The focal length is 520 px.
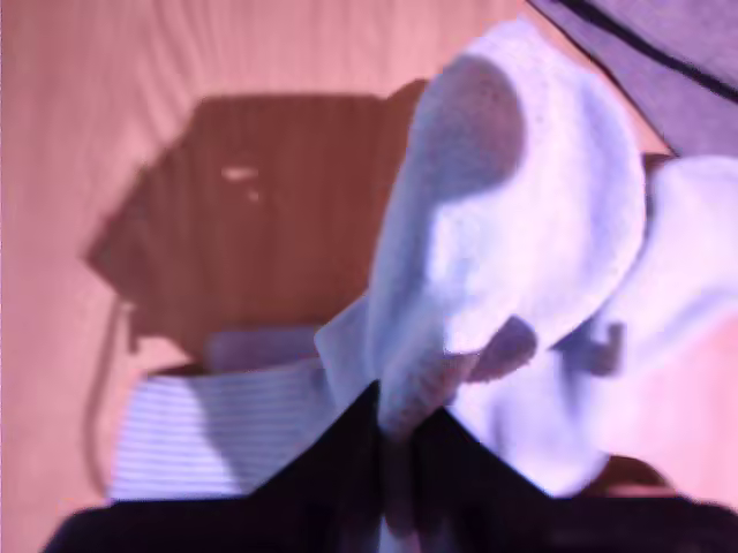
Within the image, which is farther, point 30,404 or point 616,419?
point 30,404

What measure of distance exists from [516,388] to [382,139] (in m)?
0.116

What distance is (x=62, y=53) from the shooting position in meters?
0.241

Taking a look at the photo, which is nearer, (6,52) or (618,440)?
(618,440)

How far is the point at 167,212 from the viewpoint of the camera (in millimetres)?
235

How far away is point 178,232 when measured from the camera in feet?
0.769

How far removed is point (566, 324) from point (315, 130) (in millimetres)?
143

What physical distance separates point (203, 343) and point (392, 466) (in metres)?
0.154

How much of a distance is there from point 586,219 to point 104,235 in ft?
0.693

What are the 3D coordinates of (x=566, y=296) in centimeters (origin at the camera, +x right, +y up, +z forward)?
(4.5, -0.3, 12.3)

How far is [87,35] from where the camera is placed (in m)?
0.239

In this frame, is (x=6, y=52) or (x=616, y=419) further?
(x=6, y=52)

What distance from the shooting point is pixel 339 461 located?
91 mm

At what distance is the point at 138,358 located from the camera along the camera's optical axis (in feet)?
0.785

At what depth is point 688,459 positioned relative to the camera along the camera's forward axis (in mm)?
206

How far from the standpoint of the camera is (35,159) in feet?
0.802

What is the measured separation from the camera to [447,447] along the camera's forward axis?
0.311 feet

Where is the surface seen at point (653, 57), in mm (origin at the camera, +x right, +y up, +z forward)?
(105, 86, 200)

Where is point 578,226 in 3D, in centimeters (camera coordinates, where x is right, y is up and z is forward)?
(4.5, 1.3, 11.8)

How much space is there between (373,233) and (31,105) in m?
0.173
